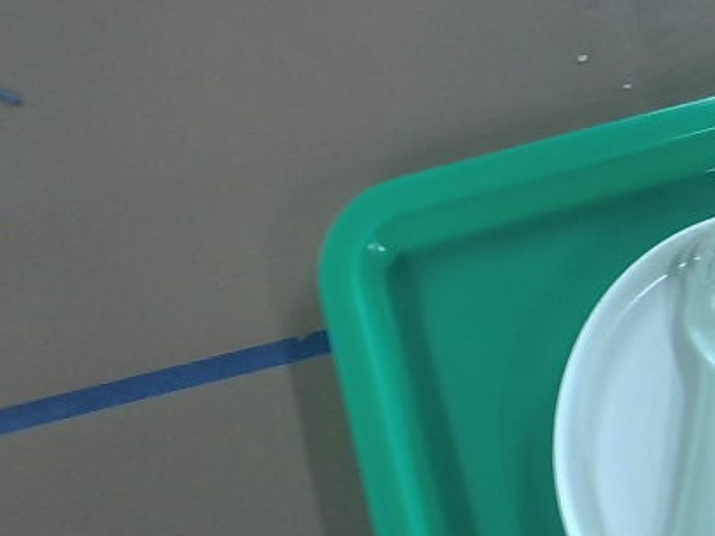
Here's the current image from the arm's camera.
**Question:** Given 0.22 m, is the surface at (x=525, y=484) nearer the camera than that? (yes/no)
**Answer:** No

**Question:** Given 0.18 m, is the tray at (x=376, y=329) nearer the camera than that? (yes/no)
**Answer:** No

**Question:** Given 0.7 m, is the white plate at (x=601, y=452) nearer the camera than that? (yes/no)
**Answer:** Yes

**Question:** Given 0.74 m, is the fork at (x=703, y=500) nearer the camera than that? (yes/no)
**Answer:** Yes

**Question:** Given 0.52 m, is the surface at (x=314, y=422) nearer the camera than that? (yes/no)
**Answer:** Yes

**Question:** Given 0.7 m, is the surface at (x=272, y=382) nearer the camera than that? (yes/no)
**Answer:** Yes

